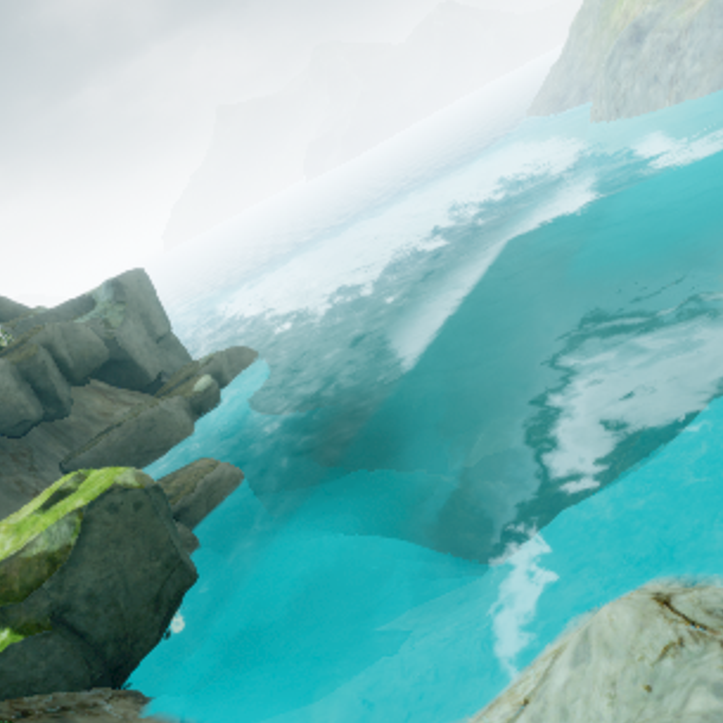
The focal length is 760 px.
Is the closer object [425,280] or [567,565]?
[567,565]

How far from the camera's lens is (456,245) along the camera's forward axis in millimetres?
64485

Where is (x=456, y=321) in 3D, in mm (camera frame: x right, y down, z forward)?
(5736, -2279, 44053)

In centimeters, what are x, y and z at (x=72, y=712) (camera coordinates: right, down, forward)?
(-406, 513, 1172)

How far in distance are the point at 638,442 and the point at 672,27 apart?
28.5 meters

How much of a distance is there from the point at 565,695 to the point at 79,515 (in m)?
8.65

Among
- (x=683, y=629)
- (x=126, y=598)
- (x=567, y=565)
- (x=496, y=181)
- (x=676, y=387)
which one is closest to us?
(x=683, y=629)

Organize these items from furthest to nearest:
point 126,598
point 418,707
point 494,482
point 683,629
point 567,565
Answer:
point 494,482 > point 126,598 > point 567,565 > point 418,707 > point 683,629

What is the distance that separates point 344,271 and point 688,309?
48.5 metres

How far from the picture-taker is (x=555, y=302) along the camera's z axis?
35.9 meters

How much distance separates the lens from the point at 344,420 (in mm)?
35535

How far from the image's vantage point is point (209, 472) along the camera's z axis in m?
19.1

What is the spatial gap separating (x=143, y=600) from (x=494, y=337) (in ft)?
103

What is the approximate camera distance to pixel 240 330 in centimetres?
8428

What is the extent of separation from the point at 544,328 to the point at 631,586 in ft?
95.4

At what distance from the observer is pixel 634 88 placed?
130ft

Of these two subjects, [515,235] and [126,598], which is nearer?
[126,598]

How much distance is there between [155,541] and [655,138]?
3267cm

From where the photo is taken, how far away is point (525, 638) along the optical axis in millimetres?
9005

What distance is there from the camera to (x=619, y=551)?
9.55 meters

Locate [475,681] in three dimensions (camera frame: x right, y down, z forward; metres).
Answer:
(1.40, 3.91, 8.92)

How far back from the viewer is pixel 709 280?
91.5 feet

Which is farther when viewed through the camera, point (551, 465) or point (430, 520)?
point (551, 465)
